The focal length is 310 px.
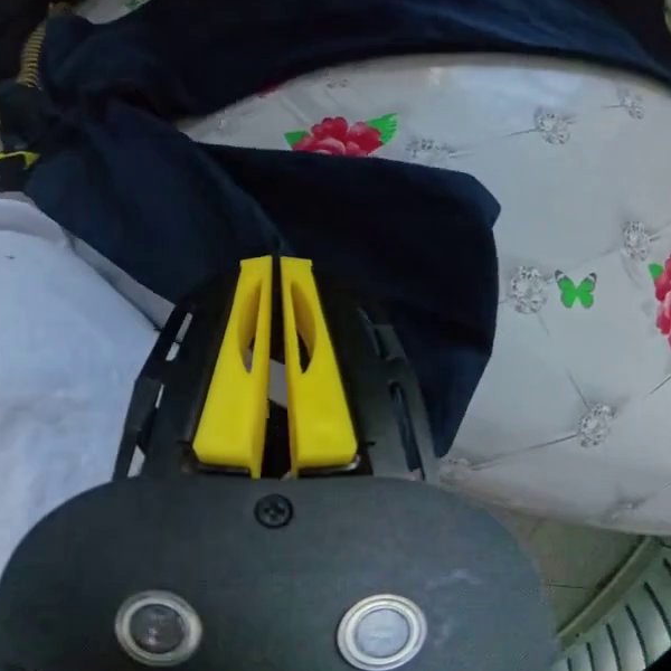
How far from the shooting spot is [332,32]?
0.652 ft

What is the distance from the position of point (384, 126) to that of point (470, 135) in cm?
7.1

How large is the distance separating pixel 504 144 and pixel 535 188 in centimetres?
4.1

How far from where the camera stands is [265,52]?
0.209 m

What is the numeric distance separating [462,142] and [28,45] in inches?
35.12

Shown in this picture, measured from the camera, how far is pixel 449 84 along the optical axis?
0.208 m

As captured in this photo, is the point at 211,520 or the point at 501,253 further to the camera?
the point at 501,253

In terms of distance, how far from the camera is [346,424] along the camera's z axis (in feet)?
0.236

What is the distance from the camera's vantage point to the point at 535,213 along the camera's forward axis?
0.206m

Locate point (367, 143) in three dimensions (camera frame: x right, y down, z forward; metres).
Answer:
(0.032, -0.150, 0.224)

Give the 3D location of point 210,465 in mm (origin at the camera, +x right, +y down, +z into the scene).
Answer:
(-25, 29, 63)

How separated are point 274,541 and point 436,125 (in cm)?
27.4

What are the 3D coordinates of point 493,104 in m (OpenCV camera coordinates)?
(0.144, -0.177, 0.203)

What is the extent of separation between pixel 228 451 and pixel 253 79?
0.315 metres

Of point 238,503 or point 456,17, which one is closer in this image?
point 238,503

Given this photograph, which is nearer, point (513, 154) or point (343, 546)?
point (343, 546)

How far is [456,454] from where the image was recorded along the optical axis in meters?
0.226

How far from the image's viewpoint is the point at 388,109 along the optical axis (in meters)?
0.218

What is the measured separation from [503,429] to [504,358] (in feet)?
0.170

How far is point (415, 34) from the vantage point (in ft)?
0.640

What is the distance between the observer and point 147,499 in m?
0.047
